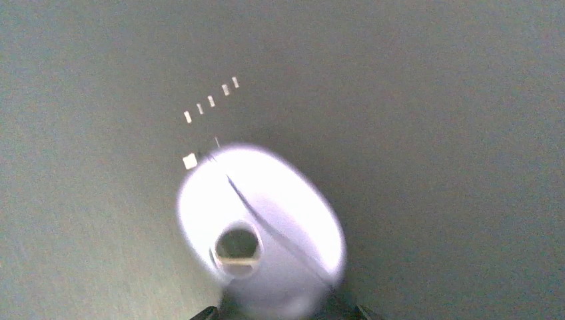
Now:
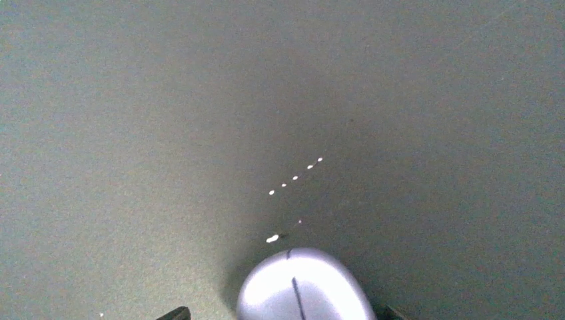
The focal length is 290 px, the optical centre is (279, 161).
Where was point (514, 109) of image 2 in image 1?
[405, 28]
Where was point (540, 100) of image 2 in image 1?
[424, 20]
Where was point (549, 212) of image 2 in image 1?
[430, 113]
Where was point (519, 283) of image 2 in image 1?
[408, 173]
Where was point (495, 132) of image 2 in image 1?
[390, 48]
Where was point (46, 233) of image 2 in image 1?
out of view
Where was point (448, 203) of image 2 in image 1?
[352, 111]
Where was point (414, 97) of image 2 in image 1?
[321, 18]
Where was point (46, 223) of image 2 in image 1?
out of view
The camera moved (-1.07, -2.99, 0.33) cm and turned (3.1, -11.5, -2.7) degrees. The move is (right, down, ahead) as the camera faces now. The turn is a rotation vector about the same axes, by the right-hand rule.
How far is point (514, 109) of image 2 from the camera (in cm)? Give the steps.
Same point in image 1: (405, 28)
Lens distortion: small
With the camera's turn undone = (405, 28) rotated by (-3.1, 11.5, 2.7) degrees = (484, 40)
Shift in y = 40 − 109 = -69 px
Pixels from centre = 40 − 161 = -121 px
Depth = (focal length × move down − pixels from centre × move ahead) ÷ shift = (290 × (-2.99) − (-121) × 0.33) ÷ (-69) = (-867.1 − (-39.93)) ÷ (-69) = -827.17 ÷ (-69) = 12.0 cm
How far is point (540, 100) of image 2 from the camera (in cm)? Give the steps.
Same point in image 1: (424, 20)
Lens distortion: small
With the camera's turn undone = (424, 20) rotated by (-3.1, 11.5, 2.7) degrees = (508, 31)
Shift in y = 31 − 100 = -69 px
Pixels from centre = 31 − 161 = -130 px
Depth = (focal length × move down − pixels from centre × move ahead) ÷ shift = (290 × (-2.99) − (-130) × 0.33) ÷ (-69) = (-867.1 − (-42.9)) ÷ (-69) = -824.2 ÷ (-69) = 11.9 cm
